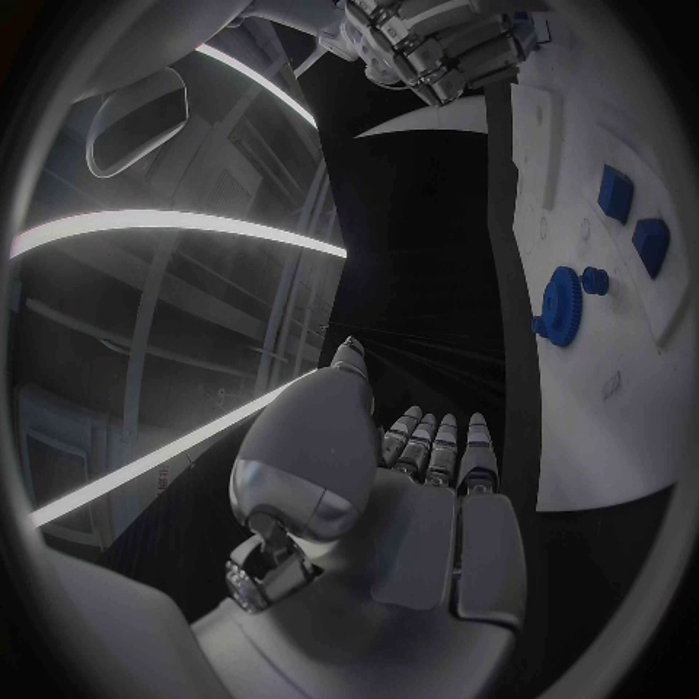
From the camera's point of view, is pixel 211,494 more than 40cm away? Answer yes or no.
yes
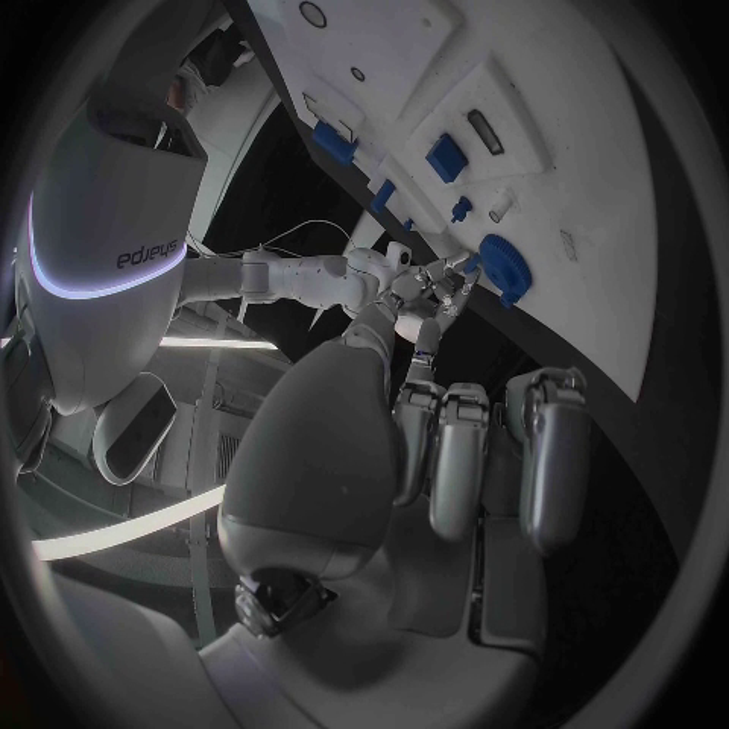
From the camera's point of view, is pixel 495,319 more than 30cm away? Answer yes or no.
yes
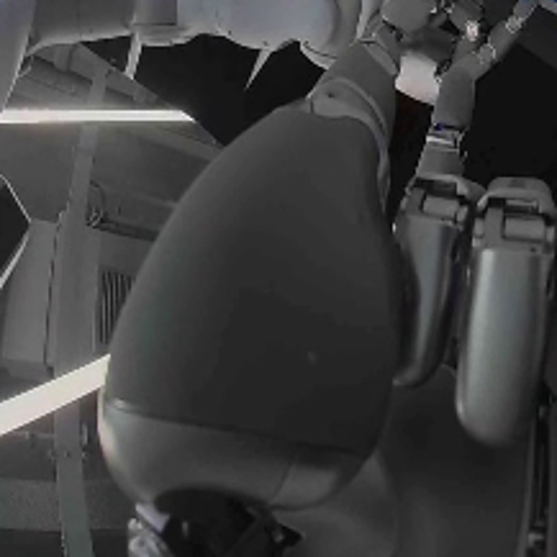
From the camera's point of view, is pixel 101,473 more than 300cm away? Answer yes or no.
no
